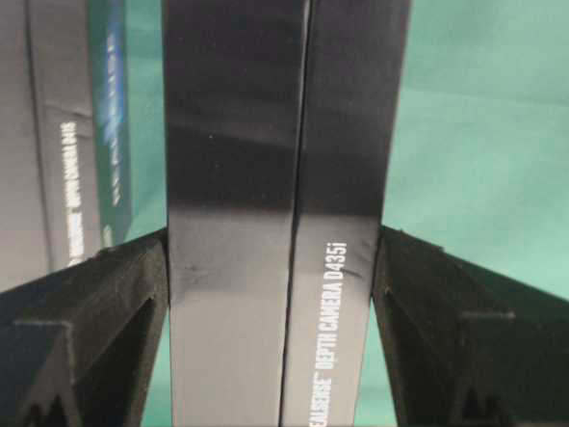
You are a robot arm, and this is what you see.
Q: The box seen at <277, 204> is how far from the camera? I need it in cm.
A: 14.3 cm or so.
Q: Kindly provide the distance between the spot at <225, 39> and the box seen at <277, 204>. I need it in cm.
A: Just about 3.8 cm.
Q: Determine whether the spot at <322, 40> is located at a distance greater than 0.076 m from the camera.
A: Yes
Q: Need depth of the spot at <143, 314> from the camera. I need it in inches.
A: Estimated at 5.4 in.
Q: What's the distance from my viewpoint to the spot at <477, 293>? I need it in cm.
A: Somewhere near 10.5 cm.
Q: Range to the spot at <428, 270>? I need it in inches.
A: It's about 4.6 in away.
